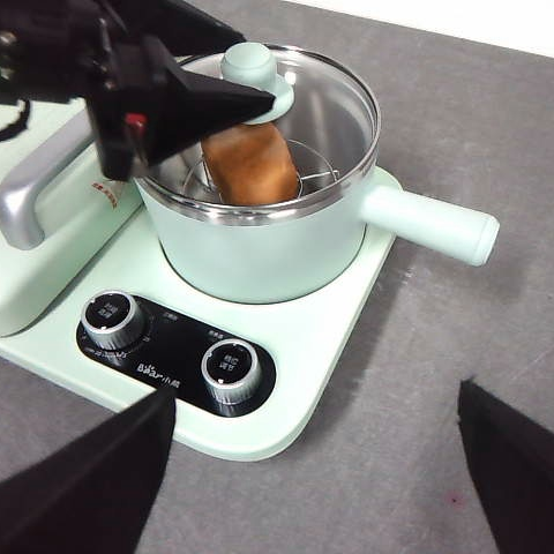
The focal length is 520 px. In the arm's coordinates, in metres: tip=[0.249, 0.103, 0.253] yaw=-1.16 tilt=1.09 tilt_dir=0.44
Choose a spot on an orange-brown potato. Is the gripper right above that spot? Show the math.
Orange-brown potato: at (249, 161)
Going straight down, the gripper lands: below the picture
Error right in the picture ≈ -0.044 m
Error up in the picture ≈ 0.201 m
Picture right, in the arm's axes = (cos(yaw), sin(yaw)) = (cos(-1.16), sin(-1.16)) = (0.399, -0.917)
Picture up, in the arm's axes = (-sin(yaw), cos(yaw)) = (0.917, 0.399)
Move = error right · picture right + error up · picture up = -0.044 · (0.399, -0.917) + 0.201 · (0.917, 0.399) = (0.167, 0.121) m
Goal = tip + move = (0.249, 0.103) + (0.167, 0.121) = (0.416, 0.224) m
Distance to move = √(0.167² + 0.121²) = 0.206 m
Lined up (within 0.02 m)? 0.206 ≥ 0.02, so no
